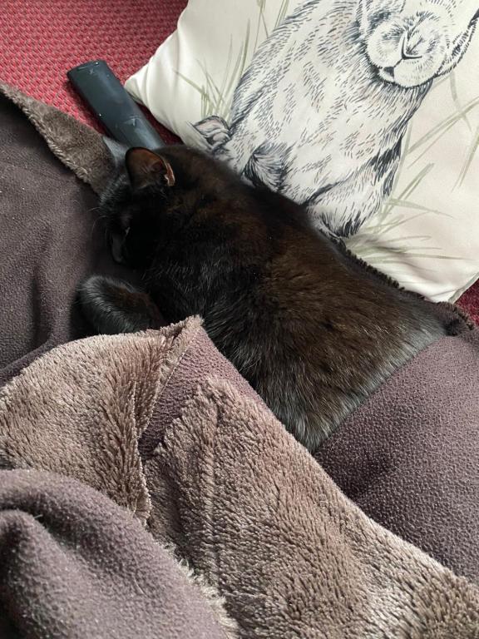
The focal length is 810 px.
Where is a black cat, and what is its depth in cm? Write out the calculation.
Pixel: (254, 289)
Edge pixels: (105, 194), (389, 373)
Size in the image = √((389 − 105)² + (373 − 194)²) = 336 px
True size ≈ 30.7 cm
Distance from the camera = focal length × true size ÷ size in the image = 810 × 30.7 ÷ 336 = 74.0 cm
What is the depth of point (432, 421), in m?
0.642
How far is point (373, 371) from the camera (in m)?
0.682
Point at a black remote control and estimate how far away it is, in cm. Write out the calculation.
Pixel: (113, 105)
Edge pixels: (78, 66), (153, 150)
Size in the image = √((153 − 78)² + (150 − 66)²) = 113 px
True size ≈ 11.6 cm
Distance from the camera = focal length × true size ÷ size in the image = 810 × 11.6 ÷ 113 = 83.2 cm
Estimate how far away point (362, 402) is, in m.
0.668
